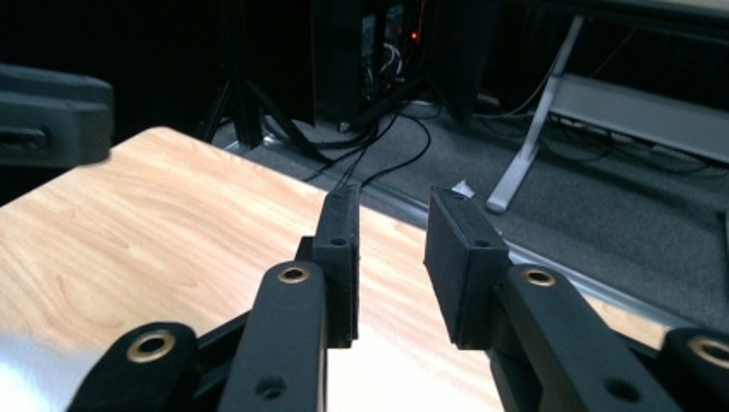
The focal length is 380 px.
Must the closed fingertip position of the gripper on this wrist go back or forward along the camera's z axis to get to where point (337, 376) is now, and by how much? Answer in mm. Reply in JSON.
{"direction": "forward", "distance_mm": 182}

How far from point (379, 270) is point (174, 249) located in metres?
0.212

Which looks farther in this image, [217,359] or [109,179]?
[109,179]

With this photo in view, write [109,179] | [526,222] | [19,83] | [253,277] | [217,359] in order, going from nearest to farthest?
[217,359] → [19,83] → [253,277] → [109,179] → [526,222]

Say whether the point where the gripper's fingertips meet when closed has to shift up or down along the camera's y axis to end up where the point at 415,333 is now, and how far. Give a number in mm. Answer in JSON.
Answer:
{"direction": "down", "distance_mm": 104}

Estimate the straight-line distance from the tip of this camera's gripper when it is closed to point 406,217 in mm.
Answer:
1200

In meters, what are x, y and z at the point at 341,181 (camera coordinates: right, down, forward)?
(-0.086, -0.093, 1.422)

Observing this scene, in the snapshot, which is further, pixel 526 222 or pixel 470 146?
pixel 470 146

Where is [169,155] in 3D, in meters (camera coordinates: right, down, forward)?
(-0.262, -0.068, 0.502)

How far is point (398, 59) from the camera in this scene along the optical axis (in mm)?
1720

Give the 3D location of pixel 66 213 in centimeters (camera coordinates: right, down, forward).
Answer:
(-33.7, 0.9, 42.0)

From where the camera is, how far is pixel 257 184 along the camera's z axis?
0.461 m

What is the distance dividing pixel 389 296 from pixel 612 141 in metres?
1.788

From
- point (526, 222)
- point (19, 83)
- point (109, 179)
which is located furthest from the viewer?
point (526, 222)

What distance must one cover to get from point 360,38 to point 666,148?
141.7 centimetres

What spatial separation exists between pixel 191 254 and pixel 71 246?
0.130 m

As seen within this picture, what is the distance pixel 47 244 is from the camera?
1.270 feet

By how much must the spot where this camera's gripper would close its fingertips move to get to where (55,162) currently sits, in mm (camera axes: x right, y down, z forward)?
(-123, -23, 25)

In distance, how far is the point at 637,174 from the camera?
152.2 centimetres

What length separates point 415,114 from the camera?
184.9 cm

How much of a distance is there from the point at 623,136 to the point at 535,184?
61.7 cm

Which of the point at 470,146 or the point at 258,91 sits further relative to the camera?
the point at 470,146

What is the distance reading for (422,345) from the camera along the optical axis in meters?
0.314

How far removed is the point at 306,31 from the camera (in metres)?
1.229

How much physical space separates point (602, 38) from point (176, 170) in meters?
1.599

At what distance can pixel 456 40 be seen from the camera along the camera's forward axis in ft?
4.908

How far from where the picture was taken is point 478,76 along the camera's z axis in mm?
1347
